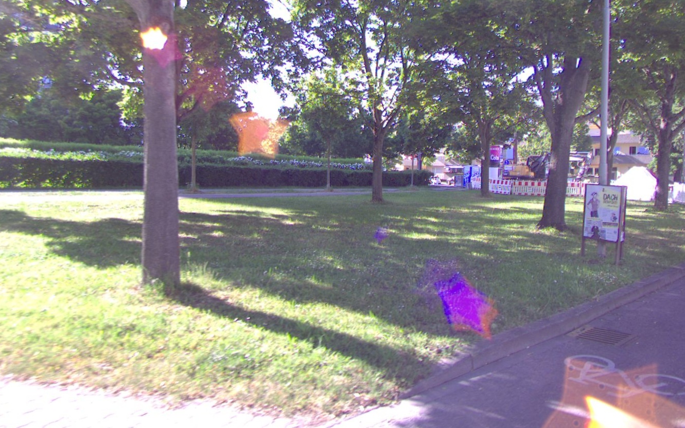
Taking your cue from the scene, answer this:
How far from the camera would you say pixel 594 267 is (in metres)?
7.54

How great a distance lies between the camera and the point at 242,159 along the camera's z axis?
126 feet

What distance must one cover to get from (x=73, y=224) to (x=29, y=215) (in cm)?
274

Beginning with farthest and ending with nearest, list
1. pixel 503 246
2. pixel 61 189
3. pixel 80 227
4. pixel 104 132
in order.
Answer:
pixel 104 132, pixel 61 189, pixel 80 227, pixel 503 246

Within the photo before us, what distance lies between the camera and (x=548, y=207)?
41.8ft

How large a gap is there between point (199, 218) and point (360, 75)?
12067 millimetres

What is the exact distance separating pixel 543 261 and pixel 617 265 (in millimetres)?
1075

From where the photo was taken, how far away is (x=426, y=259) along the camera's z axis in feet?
26.3

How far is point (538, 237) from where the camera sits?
36.5 ft

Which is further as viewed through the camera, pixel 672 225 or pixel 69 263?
pixel 672 225

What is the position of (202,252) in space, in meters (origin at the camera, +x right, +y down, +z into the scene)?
(-2.25, 0.60, 8.16)

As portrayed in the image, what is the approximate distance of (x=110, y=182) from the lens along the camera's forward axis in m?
26.0

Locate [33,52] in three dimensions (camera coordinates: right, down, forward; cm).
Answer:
(-658, -330, 1039)

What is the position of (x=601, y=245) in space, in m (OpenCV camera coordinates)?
(4.87, 0.56, 9.97)

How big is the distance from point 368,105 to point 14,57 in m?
13.0

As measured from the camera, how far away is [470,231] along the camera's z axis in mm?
12238

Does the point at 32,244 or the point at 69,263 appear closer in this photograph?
the point at 69,263

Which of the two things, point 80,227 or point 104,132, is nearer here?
point 80,227

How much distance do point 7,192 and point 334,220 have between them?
491 inches

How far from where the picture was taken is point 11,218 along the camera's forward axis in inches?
481

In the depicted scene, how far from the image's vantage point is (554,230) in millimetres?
12132

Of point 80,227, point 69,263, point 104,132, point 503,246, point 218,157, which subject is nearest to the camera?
point 69,263

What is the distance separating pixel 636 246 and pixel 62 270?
32.7 feet
